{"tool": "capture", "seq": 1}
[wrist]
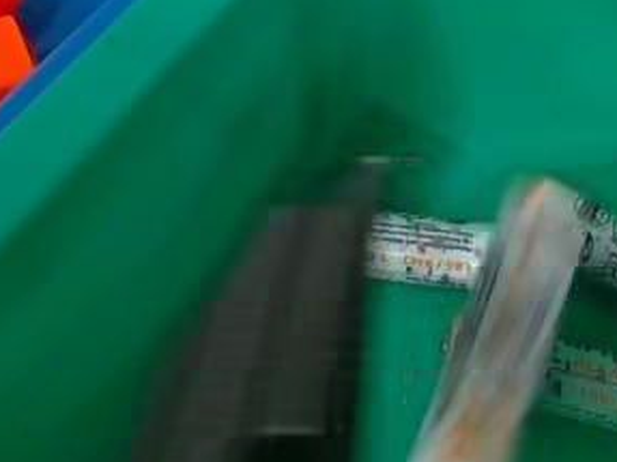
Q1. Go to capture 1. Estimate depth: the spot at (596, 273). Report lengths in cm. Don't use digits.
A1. Sixteen centimetres

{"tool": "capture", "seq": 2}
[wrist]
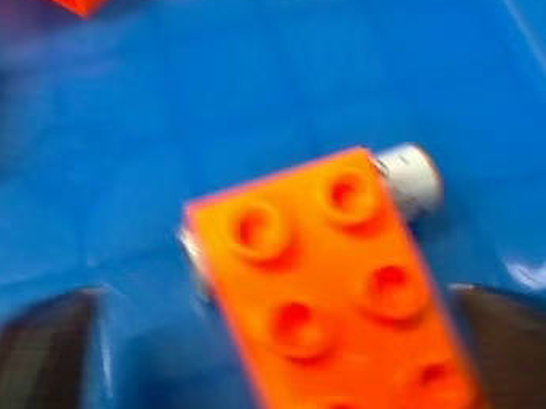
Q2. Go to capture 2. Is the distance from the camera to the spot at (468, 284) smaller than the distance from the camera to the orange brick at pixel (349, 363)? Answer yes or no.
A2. No

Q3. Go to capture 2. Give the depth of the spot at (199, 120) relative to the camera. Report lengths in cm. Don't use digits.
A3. Thirteen centimetres

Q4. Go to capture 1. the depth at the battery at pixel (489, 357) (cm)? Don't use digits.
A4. Fourteen centimetres

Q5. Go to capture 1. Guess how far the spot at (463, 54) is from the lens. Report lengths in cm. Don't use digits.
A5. Sixteen centimetres

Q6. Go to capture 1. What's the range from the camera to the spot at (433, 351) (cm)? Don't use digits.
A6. Seventeen centimetres

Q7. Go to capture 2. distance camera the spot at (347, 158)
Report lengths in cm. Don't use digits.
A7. Eleven centimetres

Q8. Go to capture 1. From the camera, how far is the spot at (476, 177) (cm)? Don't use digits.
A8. Eighteen centimetres

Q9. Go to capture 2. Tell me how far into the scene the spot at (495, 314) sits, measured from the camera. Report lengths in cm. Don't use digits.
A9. Nine centimetres

